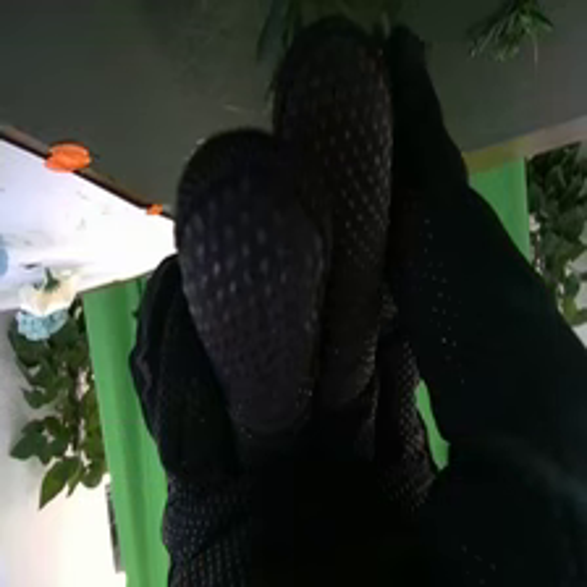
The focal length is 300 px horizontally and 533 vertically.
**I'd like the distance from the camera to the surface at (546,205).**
2.31m

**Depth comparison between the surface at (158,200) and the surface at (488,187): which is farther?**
The surface at (488,187)

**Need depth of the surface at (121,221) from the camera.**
0.22m

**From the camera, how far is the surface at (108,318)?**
1.35m

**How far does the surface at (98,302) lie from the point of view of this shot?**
1.34m

